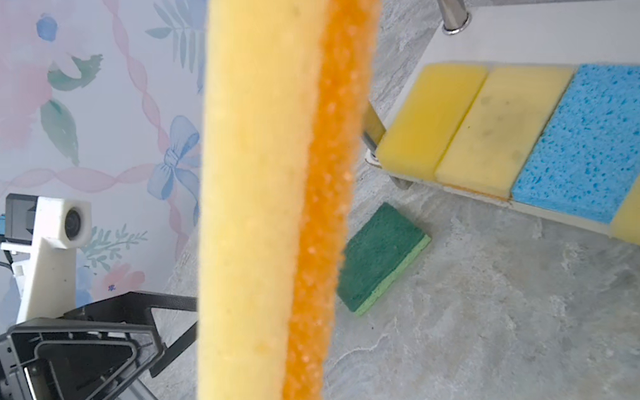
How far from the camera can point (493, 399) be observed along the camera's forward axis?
0.388m

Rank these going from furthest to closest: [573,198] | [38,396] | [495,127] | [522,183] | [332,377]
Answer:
[332,377]
[495,127]
[522,183]
[573,198]
[38,396]

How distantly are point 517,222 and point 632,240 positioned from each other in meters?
0.124

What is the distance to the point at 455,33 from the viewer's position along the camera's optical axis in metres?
0.540

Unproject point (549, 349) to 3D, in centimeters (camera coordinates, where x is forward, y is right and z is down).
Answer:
(38.9, 19.8, 12.6)

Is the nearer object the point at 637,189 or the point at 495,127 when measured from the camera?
the point at 637,189

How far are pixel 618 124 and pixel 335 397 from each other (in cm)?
34.4

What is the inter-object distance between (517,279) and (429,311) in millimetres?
86

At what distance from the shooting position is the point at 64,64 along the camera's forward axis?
593mm

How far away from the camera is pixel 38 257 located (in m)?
0.249

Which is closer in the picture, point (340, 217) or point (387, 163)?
point (340, 217)

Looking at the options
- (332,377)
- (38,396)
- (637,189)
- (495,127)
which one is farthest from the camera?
(332,377)

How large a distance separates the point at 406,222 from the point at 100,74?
489 mm

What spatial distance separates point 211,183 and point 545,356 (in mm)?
409

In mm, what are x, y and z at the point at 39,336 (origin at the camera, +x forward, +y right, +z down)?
(206, -153, 69)

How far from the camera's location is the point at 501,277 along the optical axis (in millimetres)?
441

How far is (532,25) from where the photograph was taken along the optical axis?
1.599ft

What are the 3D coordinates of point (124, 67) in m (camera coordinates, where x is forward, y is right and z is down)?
(0.662, -0.308, -0.189)

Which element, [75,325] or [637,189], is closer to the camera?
[75,325]

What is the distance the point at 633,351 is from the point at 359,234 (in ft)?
0.895

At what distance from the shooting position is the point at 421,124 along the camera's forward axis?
0.465 metres

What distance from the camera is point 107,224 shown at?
668 millimetres

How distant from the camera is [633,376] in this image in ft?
1.159
